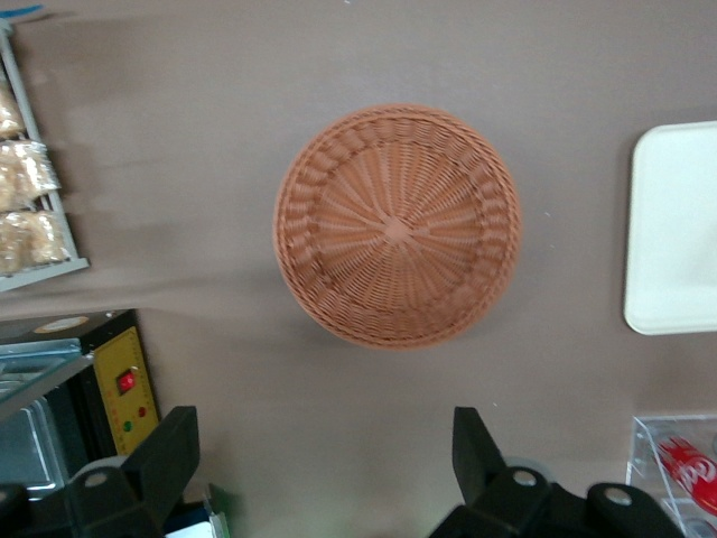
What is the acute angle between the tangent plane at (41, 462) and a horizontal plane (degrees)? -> 6
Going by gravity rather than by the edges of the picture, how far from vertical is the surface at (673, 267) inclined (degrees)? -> 90
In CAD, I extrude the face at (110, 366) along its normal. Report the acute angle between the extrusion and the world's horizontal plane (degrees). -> 2
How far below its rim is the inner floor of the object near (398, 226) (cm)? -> 5
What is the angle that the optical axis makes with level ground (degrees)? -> 77
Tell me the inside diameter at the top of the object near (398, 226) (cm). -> 27
